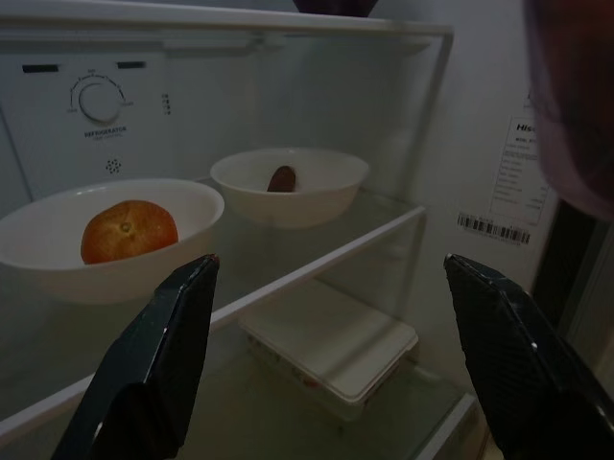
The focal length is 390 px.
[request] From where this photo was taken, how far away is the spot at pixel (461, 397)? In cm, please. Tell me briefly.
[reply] 47.1 centimeters or so.
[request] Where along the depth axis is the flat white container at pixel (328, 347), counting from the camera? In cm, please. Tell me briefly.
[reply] Somewhere near 48.3 centimeters.
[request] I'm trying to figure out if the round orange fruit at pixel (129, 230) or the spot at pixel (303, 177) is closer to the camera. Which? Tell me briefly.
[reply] The round orange fruit at pixel (129, 230) is the nearer one.
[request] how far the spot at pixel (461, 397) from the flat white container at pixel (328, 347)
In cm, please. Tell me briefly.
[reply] About 17.5 centimeters.
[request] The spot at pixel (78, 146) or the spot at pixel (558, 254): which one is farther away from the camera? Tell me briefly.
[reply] That's the spot at pixel (78, 146).
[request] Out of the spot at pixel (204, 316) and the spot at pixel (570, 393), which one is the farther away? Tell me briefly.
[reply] The spot at pixel (204, 316), by depth.
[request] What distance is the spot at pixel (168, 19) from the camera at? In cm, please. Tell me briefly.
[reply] 17.2 centimeters from the camera.
